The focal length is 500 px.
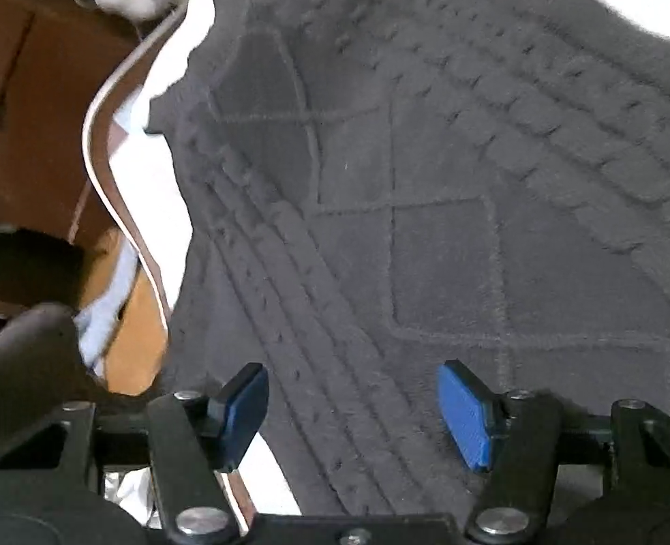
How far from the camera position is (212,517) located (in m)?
0.06

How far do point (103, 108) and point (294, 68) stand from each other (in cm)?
43.8

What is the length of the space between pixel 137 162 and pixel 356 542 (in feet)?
2.35

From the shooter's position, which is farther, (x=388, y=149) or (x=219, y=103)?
(x=219, y=103)

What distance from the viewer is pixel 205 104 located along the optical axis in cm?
36.7

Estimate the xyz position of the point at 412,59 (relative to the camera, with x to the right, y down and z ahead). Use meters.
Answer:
(0.047, -0.130, 0.291)

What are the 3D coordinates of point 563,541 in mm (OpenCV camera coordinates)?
(27, 33, 51)

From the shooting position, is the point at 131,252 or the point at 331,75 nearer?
the point at 331,75

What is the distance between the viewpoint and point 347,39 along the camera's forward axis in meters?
0.34

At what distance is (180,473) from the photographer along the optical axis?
0.07 m

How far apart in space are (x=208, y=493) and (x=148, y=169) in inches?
26.92

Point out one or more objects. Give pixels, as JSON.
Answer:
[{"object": "dark grey cable-knit sweater", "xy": [495, 141]}]

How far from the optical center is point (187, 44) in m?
0.46

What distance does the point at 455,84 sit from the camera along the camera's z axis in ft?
0.84

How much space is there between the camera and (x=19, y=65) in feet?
1.94

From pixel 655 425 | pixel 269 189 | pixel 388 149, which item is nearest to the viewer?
pixel 655 425

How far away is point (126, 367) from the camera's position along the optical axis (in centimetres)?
62.7

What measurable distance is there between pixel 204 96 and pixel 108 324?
457mm
